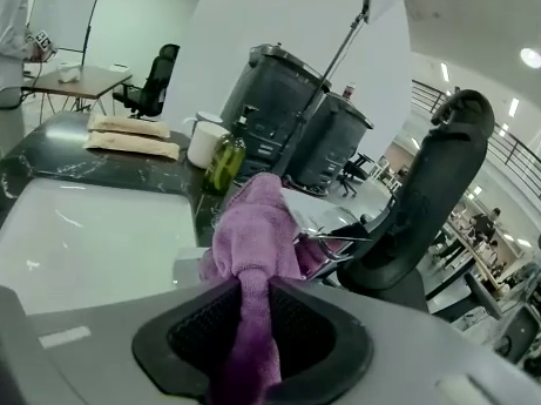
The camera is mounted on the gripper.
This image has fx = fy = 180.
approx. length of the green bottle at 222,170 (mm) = 161
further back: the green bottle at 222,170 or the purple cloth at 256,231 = green bottle
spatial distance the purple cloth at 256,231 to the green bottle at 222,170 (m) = 0.241
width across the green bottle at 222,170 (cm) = 5.6
